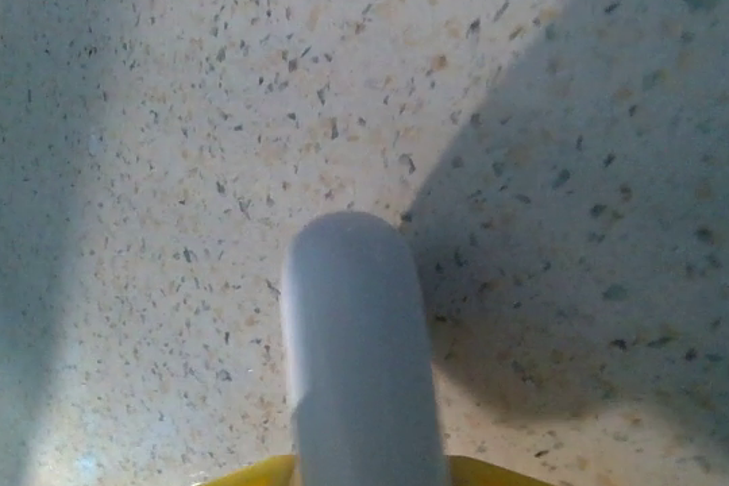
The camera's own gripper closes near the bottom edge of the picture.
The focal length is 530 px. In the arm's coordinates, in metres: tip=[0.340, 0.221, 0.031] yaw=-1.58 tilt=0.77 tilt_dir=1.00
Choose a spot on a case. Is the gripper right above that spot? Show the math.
Case: pixel (355, 378)
Where the gripper would land: (436, 448)
Gap right in the picture ≈ 0.008 m (measured in the arm's xy plane; from this camera angle, the point appears left of the landing spot)
Gap up in the picture ≈ 0.022 m
Picture right, in the arm's axes = (cos(yaw), sin(yaw)) = (cos(-1.58), sin(-1.58)) = (-0.009, -1.000)
Picture up, in the arm's axes = (-sin(yaw), cos(yaw)) = (1.000, -0.009)
Move = gap right × picture right + gap up × picture up = 0.008 × (-0.009, -1.000) + 0.022 × (1.000, -0.009) = (0.022, -0.008) m
Target = tip + move = (0.340, 0.221) + (0.022, -0.008) = (0.362, 0.213) m
Length of the move = √(0.022² + (-0.008)²) = 0.023 m
Lined up (within 0.02 m)? 0.023 ≥ 0.02, so no
